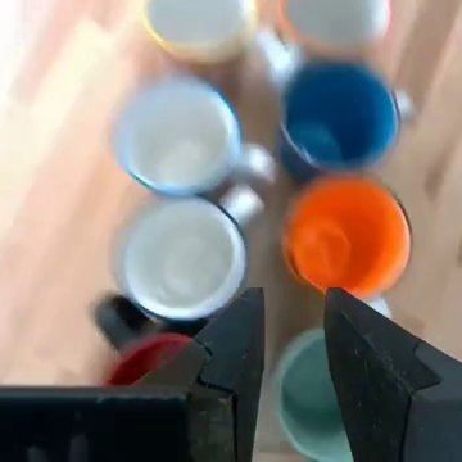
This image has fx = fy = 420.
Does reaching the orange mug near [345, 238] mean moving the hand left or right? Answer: right
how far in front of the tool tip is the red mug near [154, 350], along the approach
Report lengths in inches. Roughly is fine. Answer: 5
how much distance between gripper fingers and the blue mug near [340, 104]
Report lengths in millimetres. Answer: 243
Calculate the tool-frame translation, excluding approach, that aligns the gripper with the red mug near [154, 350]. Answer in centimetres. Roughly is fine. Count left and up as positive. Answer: [8, -10]
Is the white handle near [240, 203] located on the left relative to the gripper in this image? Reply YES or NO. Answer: YES
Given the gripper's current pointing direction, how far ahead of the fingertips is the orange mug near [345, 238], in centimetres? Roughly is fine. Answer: 17
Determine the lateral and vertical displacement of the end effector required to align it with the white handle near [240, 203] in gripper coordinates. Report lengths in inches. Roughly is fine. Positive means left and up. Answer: [1, -1]
